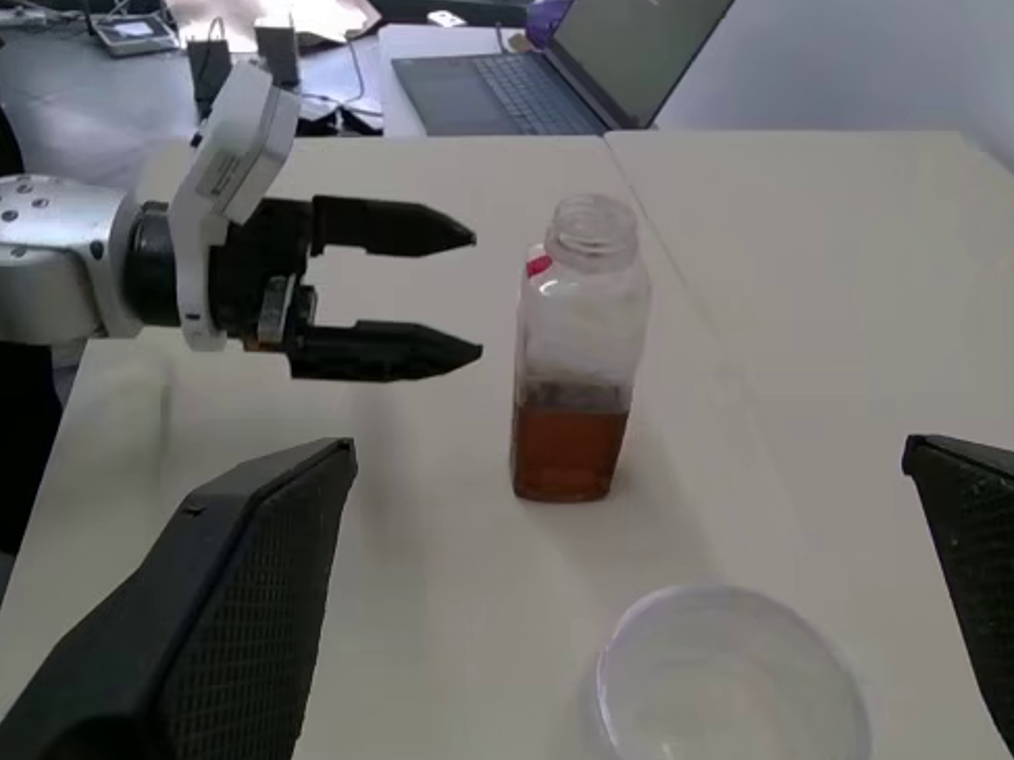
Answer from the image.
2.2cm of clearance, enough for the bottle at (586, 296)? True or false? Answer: false
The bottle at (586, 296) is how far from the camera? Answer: 13.3in
